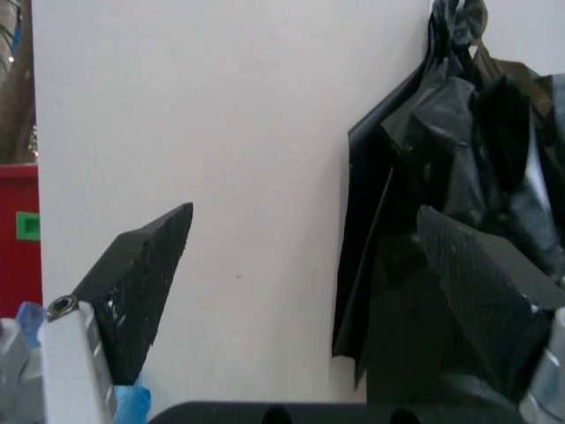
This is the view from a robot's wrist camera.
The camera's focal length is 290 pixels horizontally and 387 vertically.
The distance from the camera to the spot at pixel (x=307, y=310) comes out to 0.485 m.
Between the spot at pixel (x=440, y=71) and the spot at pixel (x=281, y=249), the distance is 0.307 m.
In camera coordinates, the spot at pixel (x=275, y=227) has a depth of 0.468 m.
